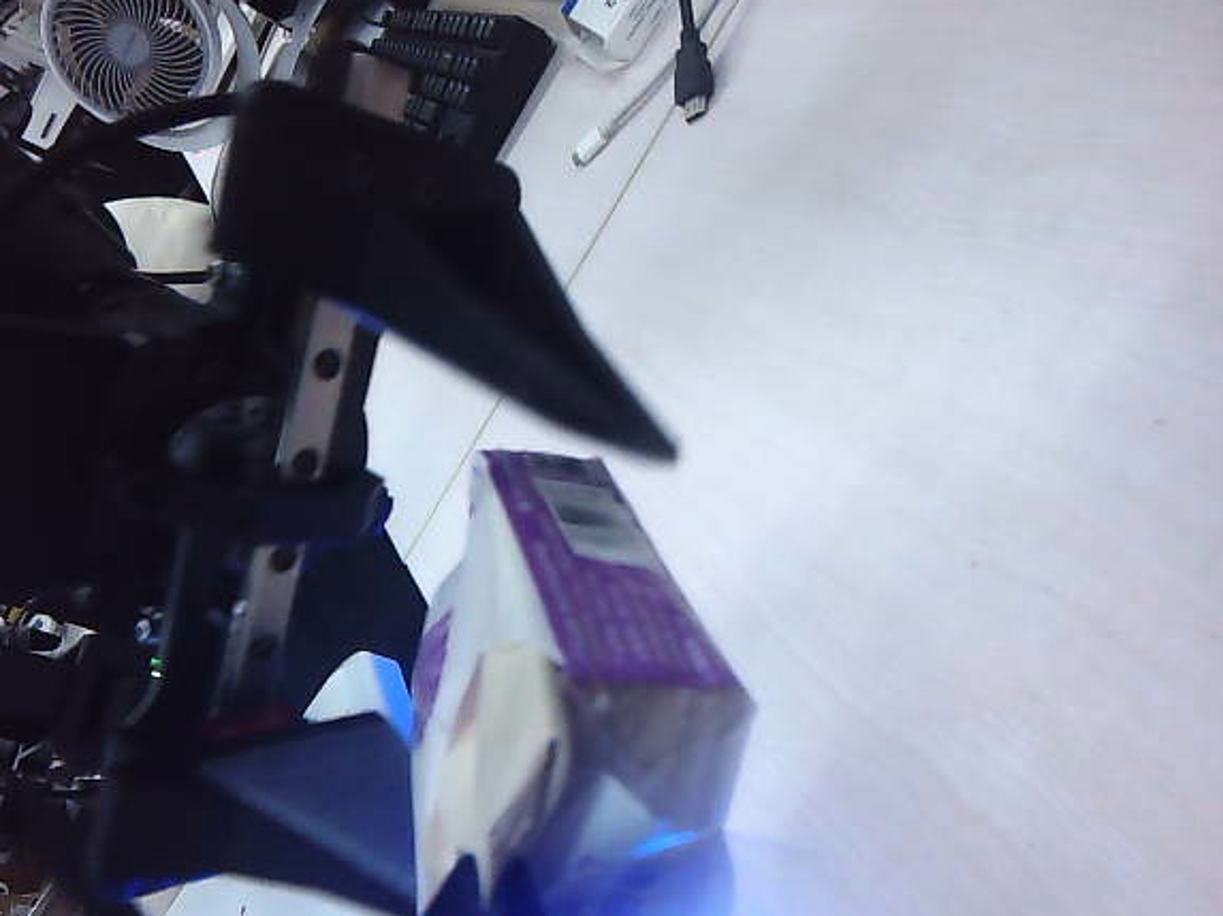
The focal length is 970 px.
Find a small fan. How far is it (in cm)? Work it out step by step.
Position in the image: (135, 52)
Opposite edges: (45, 55), (257, 55)
Size in pixels = 257 - 45 = 212 px
Actual size ≈ 27.5 cm
Distance from the camera = focal length × actual size / size in pixels = 970 × 27.5 / 212 = 125.8 cm
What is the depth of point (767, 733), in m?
0.321
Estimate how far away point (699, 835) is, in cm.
9.9
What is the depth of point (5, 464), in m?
0.165
